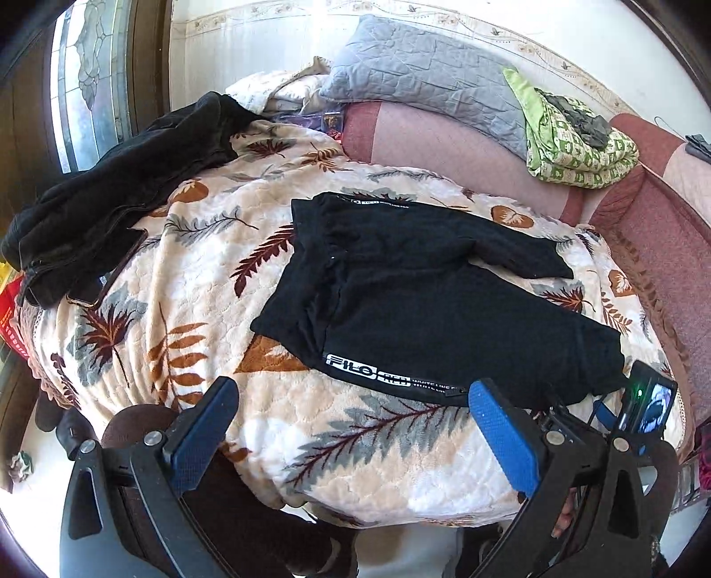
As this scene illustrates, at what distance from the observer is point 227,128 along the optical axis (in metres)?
0.574

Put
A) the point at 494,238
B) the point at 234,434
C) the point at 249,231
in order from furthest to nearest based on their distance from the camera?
the point at 494,238 > the point at 249,231 > the point at 234,434

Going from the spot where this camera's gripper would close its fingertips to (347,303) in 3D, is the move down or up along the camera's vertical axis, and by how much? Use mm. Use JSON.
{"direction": "up", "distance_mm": 29}

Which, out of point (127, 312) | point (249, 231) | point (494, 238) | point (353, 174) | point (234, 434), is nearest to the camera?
point (234, 434)

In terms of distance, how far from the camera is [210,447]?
3.00 inches

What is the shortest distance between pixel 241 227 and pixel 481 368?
34.4 cm

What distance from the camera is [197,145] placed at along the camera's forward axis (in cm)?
43.2

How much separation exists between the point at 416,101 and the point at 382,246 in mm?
515

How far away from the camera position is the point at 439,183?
59.5cm

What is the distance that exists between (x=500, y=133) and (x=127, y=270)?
0.848 metres

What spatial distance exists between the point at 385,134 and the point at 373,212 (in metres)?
0.366

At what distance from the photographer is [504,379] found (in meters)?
0.246

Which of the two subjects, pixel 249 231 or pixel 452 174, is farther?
pixel 452 174

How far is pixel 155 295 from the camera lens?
24.4 centimetres

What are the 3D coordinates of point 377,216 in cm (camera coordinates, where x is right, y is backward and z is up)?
(3.7, -41.6, 12.9)

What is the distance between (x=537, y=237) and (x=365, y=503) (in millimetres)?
595

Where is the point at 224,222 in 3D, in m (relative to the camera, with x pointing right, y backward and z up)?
(-0.182, -0.342, 0.105)

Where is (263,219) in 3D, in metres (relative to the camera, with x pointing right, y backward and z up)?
(-0.132, -0.372, 0.114)

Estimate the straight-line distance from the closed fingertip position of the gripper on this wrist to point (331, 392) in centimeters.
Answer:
10.5

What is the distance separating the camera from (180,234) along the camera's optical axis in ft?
1.062

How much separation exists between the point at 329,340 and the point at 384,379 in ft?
0.197

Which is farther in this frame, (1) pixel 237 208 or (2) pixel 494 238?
(2) pixel 494 238

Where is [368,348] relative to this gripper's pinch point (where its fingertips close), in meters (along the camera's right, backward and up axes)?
(0.013, -0.116, -0.011)

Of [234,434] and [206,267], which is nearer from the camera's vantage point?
[234,434]

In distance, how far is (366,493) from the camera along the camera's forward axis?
183 mm

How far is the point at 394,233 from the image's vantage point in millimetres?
381

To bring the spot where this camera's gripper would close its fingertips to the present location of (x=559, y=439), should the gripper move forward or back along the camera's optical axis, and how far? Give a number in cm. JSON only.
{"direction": "back", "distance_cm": 7.3}
